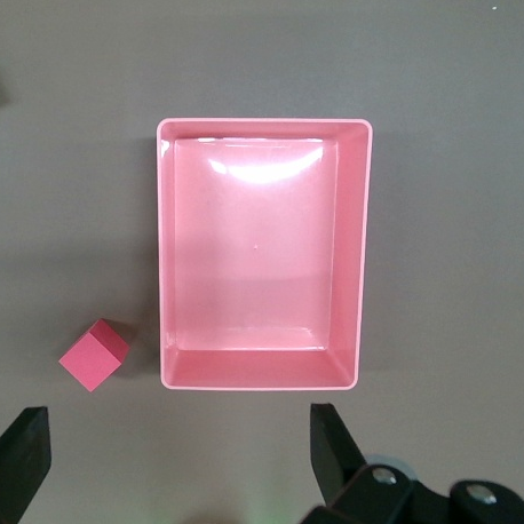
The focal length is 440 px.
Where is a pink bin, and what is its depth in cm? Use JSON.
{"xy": [264, 197], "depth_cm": 59.5}
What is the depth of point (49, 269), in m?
0.62
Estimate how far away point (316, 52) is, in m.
0.56
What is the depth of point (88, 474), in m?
0.67
